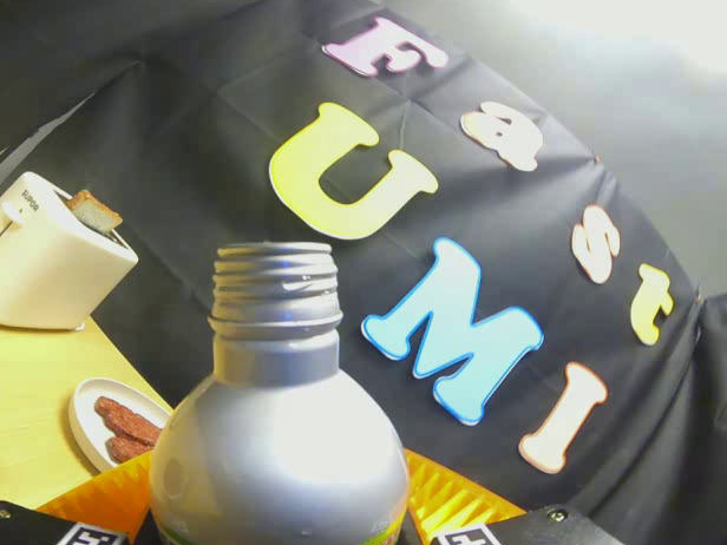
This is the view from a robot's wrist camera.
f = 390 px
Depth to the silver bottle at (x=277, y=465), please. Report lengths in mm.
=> Close to 66 mm.
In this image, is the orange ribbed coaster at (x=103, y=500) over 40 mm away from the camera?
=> Yes
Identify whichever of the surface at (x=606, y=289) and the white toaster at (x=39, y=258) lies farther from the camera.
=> The surface at (x=606, y=289) is further away.
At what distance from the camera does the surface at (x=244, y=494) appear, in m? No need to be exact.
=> Looks like 0.06 m.
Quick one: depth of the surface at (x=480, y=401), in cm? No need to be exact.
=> The camera is 73 cm from the surface at (x=480, y=401).
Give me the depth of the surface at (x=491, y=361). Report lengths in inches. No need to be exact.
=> 30 in, roughly.
